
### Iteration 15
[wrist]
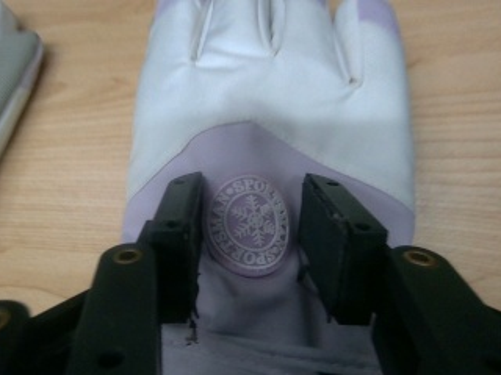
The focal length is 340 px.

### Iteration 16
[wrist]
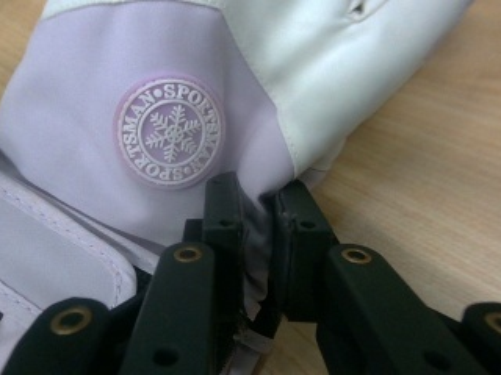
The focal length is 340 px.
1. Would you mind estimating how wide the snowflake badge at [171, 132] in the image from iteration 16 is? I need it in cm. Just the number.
2.8
